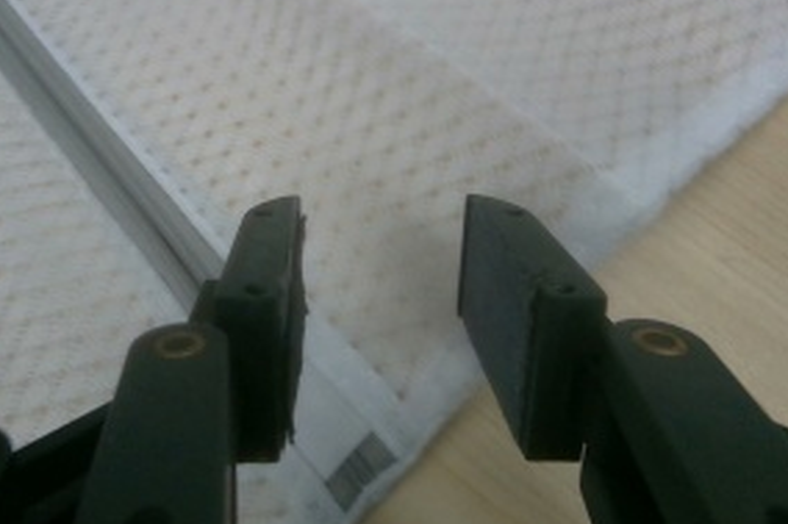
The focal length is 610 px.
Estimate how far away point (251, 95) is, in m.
0.172
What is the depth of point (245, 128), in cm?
16.8
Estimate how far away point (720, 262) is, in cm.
14.2
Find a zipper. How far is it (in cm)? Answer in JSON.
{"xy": [56, 109], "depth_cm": 17.7}
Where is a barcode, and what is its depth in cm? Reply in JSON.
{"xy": [359, 467], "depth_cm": 12.2}
